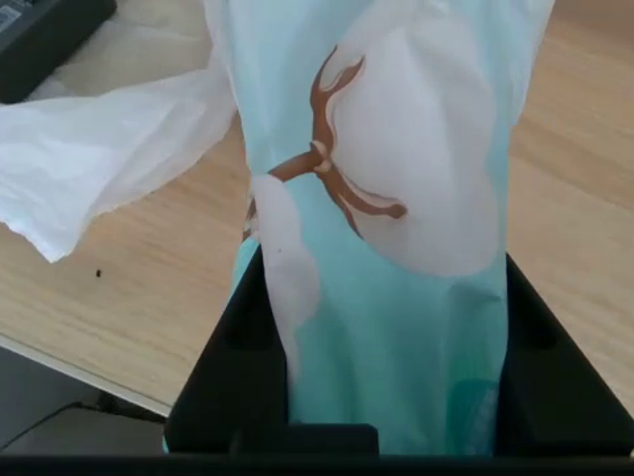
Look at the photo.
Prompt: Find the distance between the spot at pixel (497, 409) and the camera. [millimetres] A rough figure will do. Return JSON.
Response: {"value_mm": 76}

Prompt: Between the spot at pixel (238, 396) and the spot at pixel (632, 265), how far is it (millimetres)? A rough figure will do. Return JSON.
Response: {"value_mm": 316}

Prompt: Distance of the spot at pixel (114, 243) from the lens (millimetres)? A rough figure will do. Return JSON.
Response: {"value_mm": 262}

